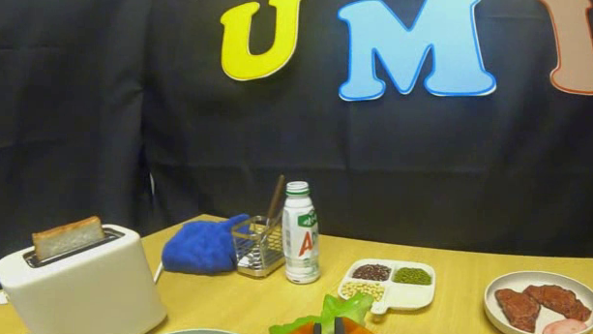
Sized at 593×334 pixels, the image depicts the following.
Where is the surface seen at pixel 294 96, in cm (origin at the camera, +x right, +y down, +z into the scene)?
(-0.8, -20.6, 78.8)

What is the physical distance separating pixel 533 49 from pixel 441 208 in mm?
452

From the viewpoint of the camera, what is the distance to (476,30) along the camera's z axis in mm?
526

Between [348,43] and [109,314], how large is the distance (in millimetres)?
763

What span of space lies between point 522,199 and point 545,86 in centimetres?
27.9

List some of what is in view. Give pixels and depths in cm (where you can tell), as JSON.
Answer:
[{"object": "white boxy toaster", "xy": [83, 304], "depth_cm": 29.0}, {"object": "tan bread slice", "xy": [68, 236], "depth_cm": 34.3}, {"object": "black cloth wall", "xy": [22, 108]}]

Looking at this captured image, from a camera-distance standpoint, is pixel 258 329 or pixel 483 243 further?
pixel 483 243

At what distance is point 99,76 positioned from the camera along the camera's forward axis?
3.207 feet

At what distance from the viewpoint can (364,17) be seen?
0.664 m

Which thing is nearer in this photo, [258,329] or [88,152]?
[258,329]

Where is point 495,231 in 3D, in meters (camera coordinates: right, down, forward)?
(0.426, 0.152, 0.570)

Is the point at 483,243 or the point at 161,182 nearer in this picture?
the point at 483,243

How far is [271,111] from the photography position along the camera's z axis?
0.829 meters

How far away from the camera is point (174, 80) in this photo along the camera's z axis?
3.327 feet

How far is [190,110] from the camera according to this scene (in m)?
0.987

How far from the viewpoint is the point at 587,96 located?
1.388 feet

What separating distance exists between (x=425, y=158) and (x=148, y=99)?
3.314 ft

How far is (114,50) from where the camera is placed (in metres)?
1.001
